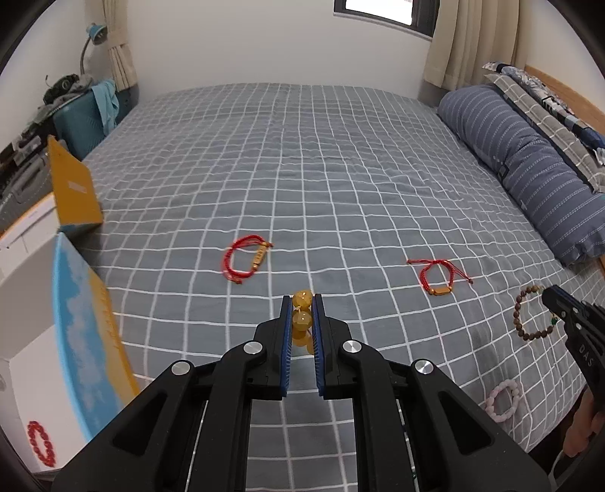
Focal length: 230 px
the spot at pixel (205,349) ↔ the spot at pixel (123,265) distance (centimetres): 19.1
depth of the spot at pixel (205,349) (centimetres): 21.4
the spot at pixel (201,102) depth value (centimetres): 73.5
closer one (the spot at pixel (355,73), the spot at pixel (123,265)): spot at pixel (123,265)
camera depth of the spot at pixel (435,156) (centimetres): 60.1
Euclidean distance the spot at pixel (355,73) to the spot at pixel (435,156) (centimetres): 59.5
